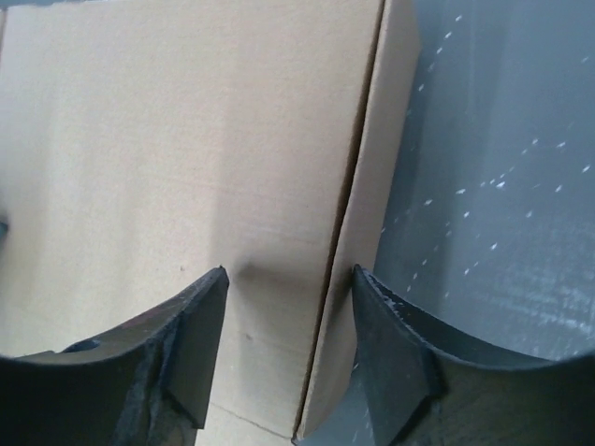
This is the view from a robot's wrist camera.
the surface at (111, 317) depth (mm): 189
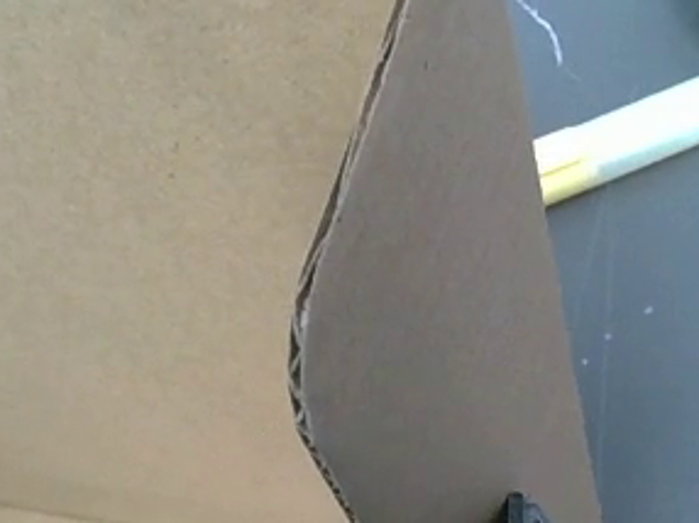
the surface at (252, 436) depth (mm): 239
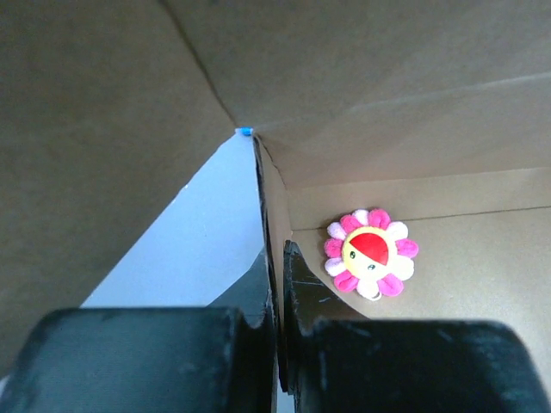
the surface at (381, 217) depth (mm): 254
